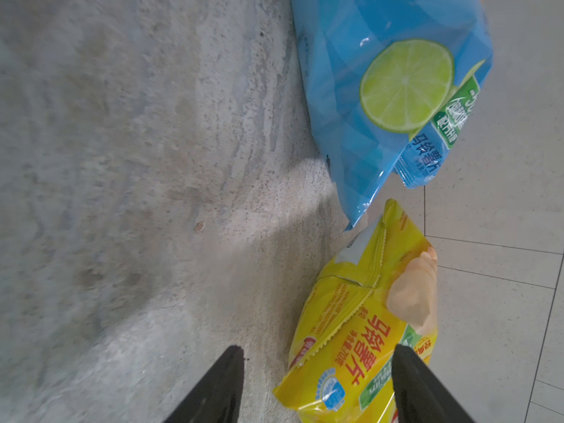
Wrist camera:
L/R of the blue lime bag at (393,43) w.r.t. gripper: Right
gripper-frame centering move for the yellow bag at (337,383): 0.8 cm to the right, 2.6 cm down
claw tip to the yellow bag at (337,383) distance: 2.7 cm
